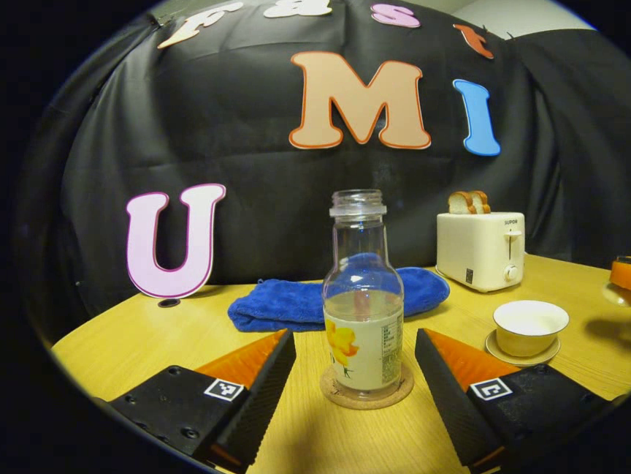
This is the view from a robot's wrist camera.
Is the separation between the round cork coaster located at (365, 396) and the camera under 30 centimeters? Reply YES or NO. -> YES
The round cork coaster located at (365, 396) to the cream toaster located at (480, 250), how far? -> 32.8 centimeters
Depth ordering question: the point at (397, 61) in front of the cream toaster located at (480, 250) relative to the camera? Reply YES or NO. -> NO
